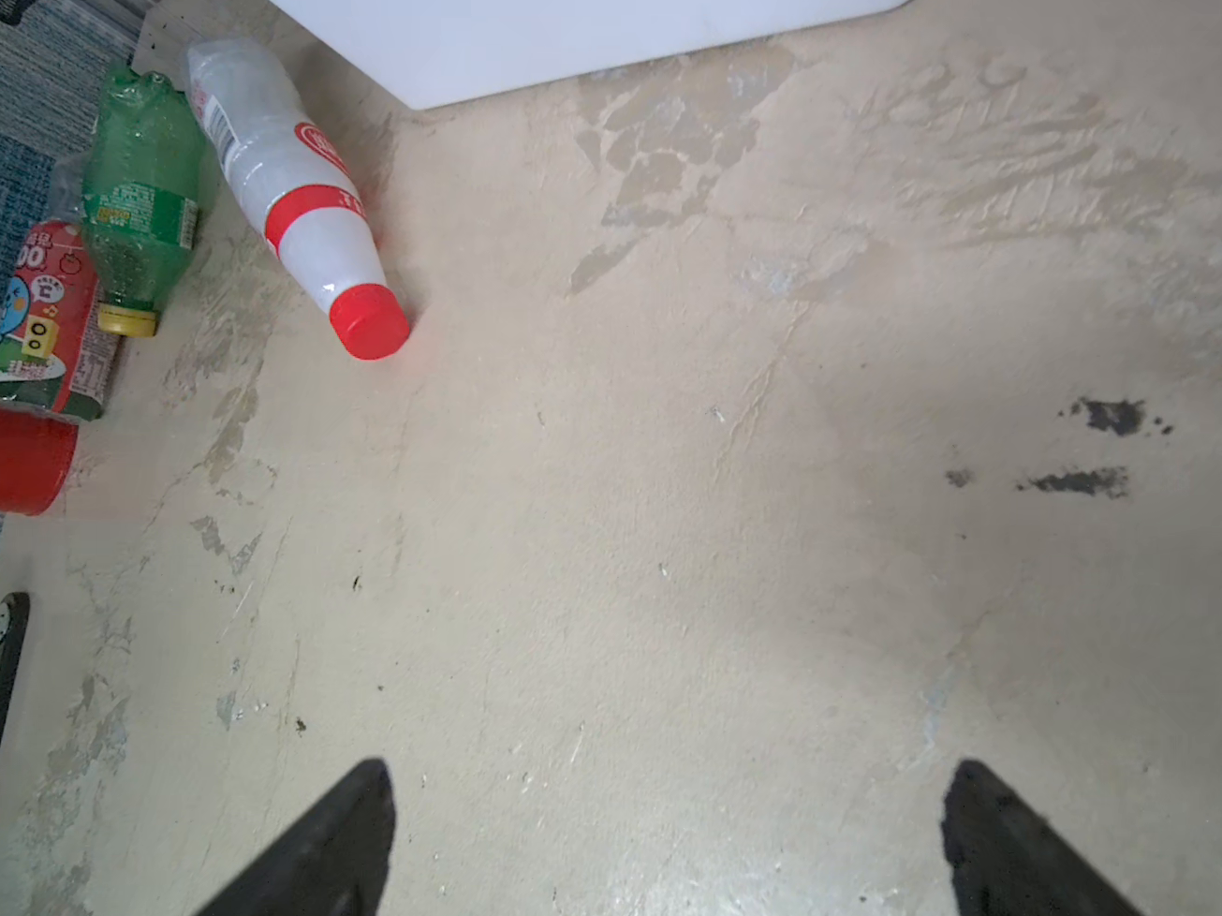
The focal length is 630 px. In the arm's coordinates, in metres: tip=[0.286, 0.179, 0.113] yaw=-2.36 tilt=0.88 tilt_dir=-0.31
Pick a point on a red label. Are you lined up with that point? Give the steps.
Red label: pixel (309, 132)
Spot straight below the gripper: (842, 744)
Offset right in the picture ≈ -0.241 m
Offset up in the picture ≈ 0.259 m
Picture right, in the arm's axes = (cos(yaw), sin(yaw)) = (cos(-2.36), sin(-2.36)) = (-0.710, -0.704)
Picture up, in the arm's axes = (-sin(yaw), cos(yaw)) = (0.704, -0.710)
Move = offset right × picture right + offset up × picture up = -0.241 × (-0.710, -0.704) + 0.259 × (0.704, -0.710) = (0.353, -0.014) m
Target = tip + move = (0.286, 0.179) + (0.353, -0.014) = (0.639, 0.165) m
Distance to move = √(0.353² + (-0.014)²) = 0.353 m
Lined up (within 0.02 m)? 0.353 ≥ 0.02, so no
